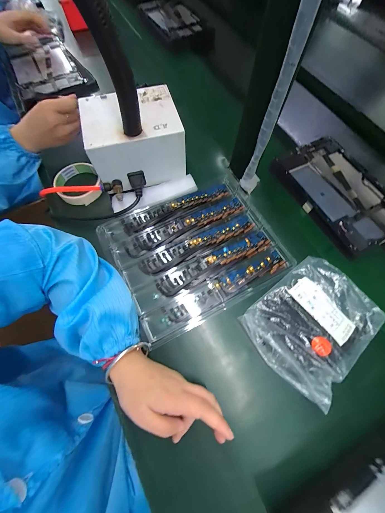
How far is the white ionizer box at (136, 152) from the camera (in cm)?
37.3
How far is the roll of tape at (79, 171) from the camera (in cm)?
39.2
